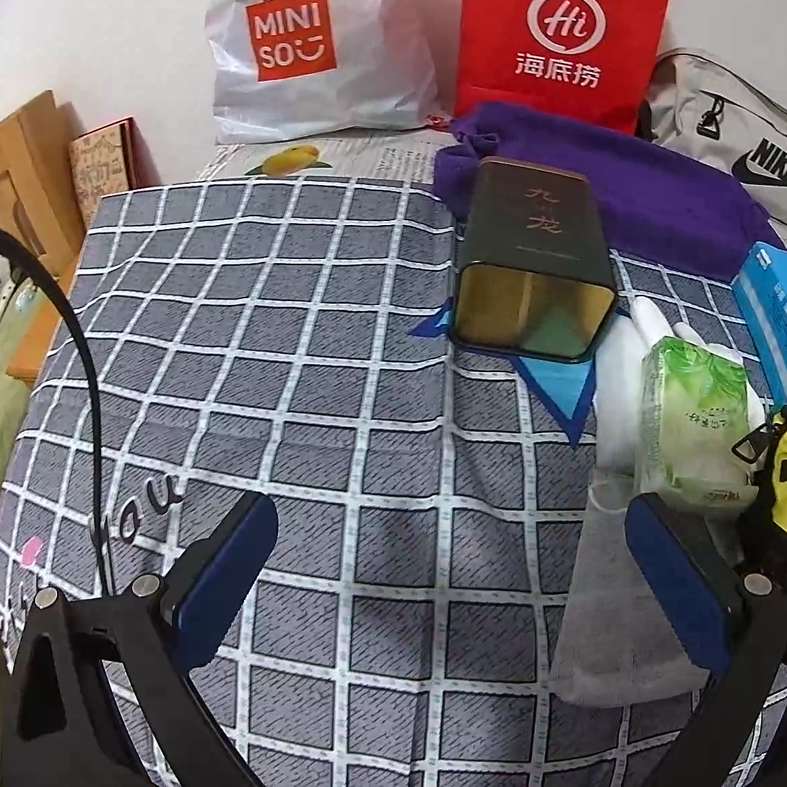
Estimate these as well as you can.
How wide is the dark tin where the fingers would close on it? 79 mm
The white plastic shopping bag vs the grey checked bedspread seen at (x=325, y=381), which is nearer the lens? the grey checked bedspread
